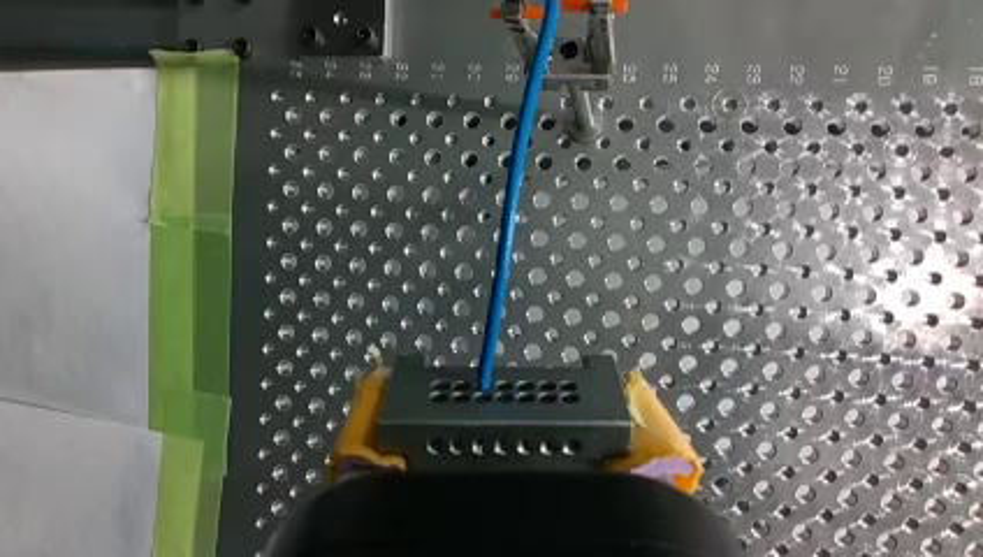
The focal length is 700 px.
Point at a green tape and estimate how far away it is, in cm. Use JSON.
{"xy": [195, 75], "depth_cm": 39.5}
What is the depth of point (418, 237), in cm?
37.8
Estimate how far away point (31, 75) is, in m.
0.415
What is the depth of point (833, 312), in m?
0.344
